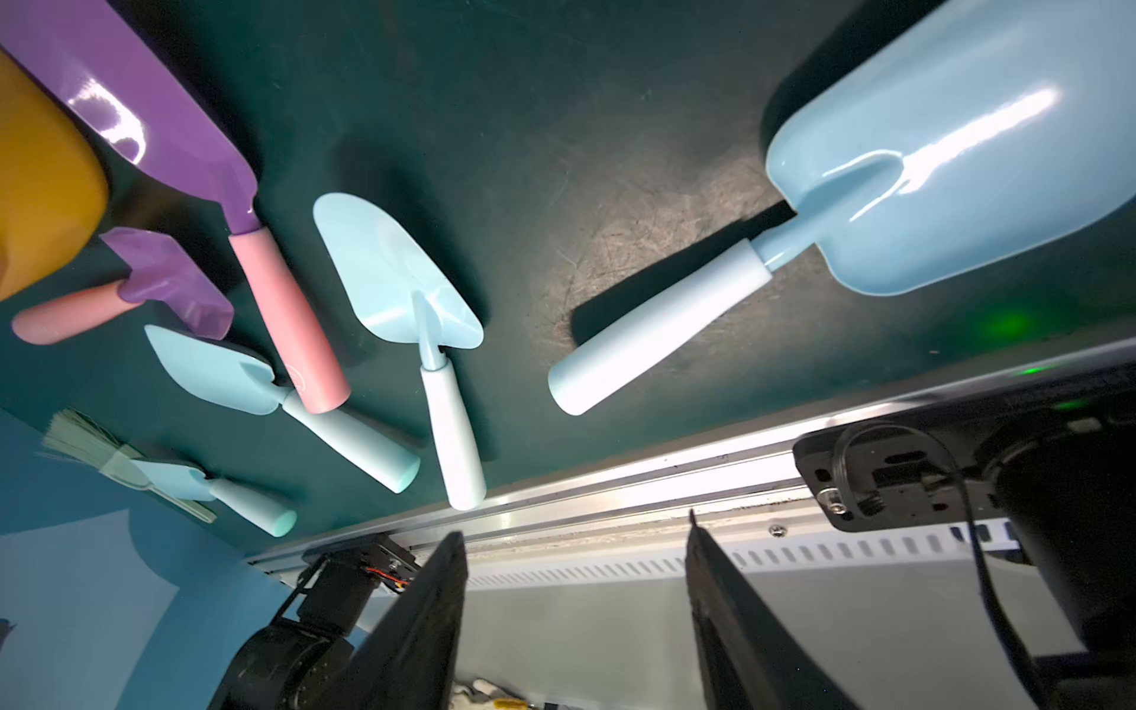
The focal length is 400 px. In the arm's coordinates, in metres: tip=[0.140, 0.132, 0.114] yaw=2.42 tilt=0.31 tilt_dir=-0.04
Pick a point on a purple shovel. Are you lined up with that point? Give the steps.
Purple shovel: at (100, 77)
Where the gripper would land: (624, 331)
Gap right in the image ~ -0.223 m
Gap up in the image ~ 0.077 m
Image right, in the arm's axes = (cos(yaw), sin(yaw)) = (cos(2.42), sin(2.42)) = (-0.751, 0.661)
Image up, in the arm's axes = (-sin(yaw), cos(yaw)) = (-0.661, -0.751)
Move = gap right * image right + gap up * image up = -0.223 * (-0.751, 0.661) + 0.077 * (-0.661, -0.751) = (0.117, -0.205) m
New position = tip + move = (0.140, 0.132) + (0.117, -0.205) = (0.257, -0.073) m
Distance to move = sqrt(0.117**2 + (-0.205)**2) = 0.236 m
Lined up (within 0.02 m)? 0.236 >= 0.02, so no
